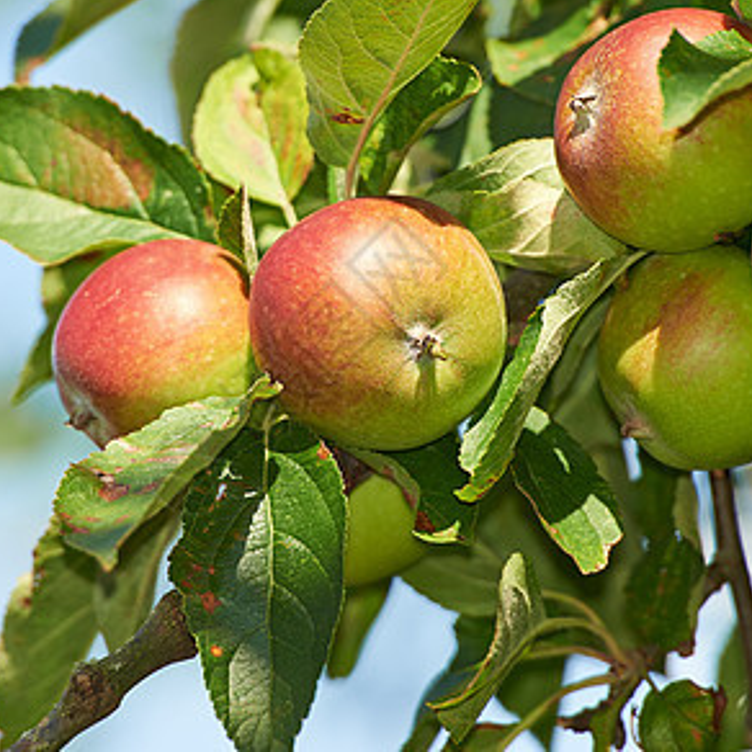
the green leaf at x=45, y=171 further from lens than the apple at x=379, y=323
(Y/N)
Y.
Quick check: how far is the apple at x=379, y=323 from the green leaf at x=45, y=171? Answer in a sentence.
The straight-line distance between the apple at x=379, y=323 and the green leaf at x=45, y=171 is 0.142 m.
Quick sanity check: point x=104, y=629 more than 0.3 m out from the camera? (Y/N)
Y.
Say the depth of point x=387, y=333. Answer in a sentence.
From where the picture was taken, point x=387, y=333 is about 0.522 m away.
Does the camera see point x=230, y=459 at a greater distance than point x=524, y=124? (Y/N)
N.
Next, the distance between point x=104, y=629 and point x=524, y=124. Answer in a sentence.
Between point x=104, y=629 and point x=524, y=124, the distance is 0.198 m.
